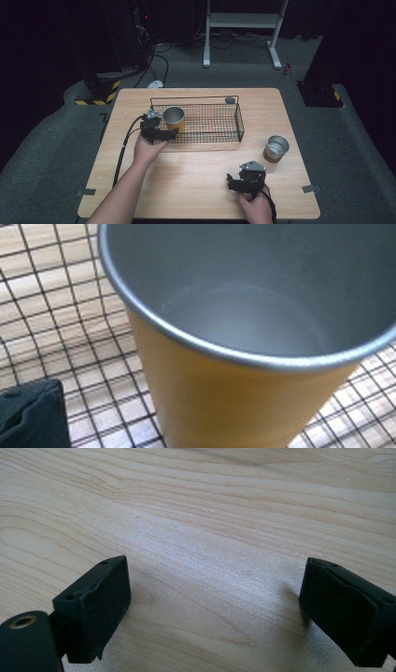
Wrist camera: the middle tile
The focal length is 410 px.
measured depth of the cup at pixel 254,323	0.171 m.
distance camera to the point at 217,400	0.100 m.
3D dist the cup at pixel 254,323 to the point at 120,280	0.091 m.
estimated depth of the point at 59,305	0.238 m.
the point at 138,380 depth from viewpoint	0.209 m.
